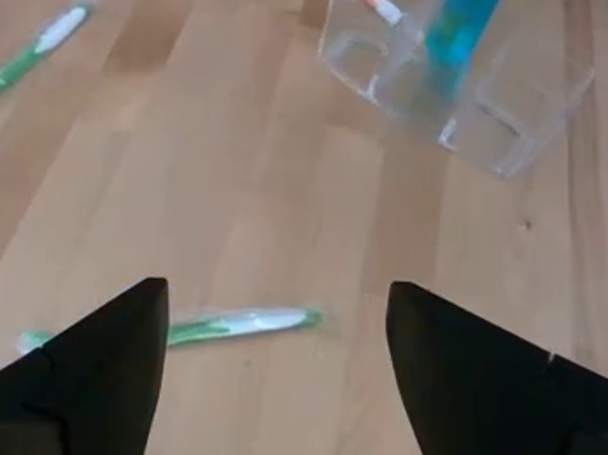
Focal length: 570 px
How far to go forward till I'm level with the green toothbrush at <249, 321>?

around 8.4in

